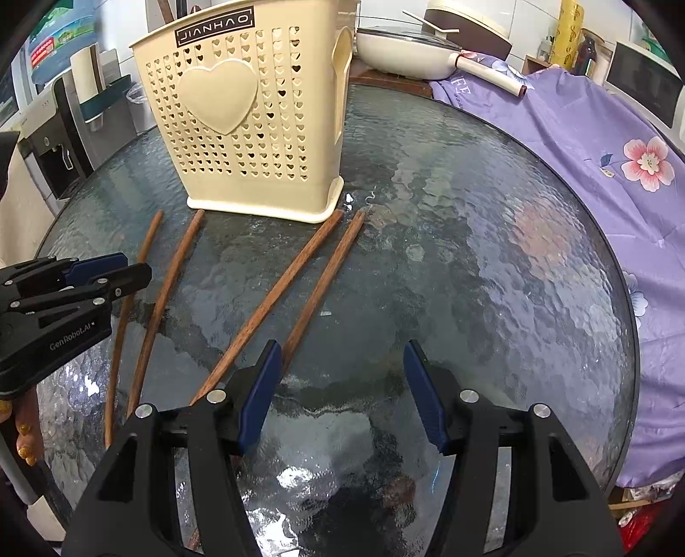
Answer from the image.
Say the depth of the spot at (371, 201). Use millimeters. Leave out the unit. 207
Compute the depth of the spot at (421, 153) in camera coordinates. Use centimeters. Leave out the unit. 26.5
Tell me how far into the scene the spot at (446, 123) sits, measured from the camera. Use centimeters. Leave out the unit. 33.8
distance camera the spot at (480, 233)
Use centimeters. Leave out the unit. 19.4
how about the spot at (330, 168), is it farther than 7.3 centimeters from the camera yep
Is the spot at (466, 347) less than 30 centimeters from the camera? yep
